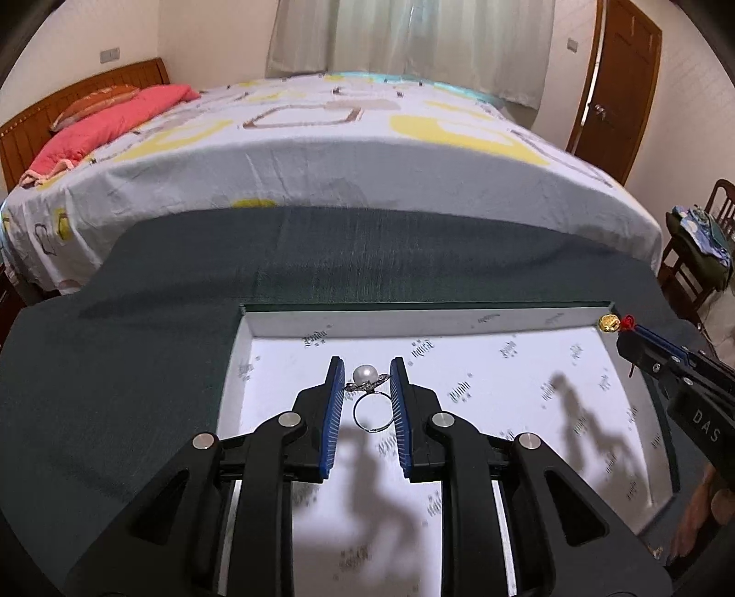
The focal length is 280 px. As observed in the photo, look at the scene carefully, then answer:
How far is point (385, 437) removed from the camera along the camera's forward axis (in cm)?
15.5

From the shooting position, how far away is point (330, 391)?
0.301ft

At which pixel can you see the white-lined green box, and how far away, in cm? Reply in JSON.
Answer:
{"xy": [483, 322], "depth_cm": 20.1}

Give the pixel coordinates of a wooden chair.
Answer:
(698, 257)

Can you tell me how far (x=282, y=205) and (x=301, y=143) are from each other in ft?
0.291

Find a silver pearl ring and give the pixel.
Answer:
(366, 374)

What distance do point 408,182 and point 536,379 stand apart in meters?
0.283

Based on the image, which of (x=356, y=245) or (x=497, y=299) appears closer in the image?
(x=497, y=299)

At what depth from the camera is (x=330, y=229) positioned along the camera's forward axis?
31.6 cm

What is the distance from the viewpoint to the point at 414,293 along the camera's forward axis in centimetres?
25.7

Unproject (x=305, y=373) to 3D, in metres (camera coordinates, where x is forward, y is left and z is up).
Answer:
(0.181, 0.042, -0.051)

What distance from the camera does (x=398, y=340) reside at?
202mm

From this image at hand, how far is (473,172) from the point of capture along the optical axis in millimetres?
341

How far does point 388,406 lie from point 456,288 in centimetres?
14.3

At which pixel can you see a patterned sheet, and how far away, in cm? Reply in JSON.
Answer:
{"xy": [345, 152], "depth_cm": 33.6}

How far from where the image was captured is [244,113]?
20.24 inches

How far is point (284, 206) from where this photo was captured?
0.349 meters

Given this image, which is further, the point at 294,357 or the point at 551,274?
the point at 551,274

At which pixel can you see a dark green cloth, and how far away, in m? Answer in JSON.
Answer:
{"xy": [138, 368], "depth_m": 0.165}

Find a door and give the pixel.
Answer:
[620, 83]

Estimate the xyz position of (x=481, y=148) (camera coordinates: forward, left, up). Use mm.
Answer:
(337, -159, 209)

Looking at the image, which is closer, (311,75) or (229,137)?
(229,137)

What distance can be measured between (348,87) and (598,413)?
1.156 m
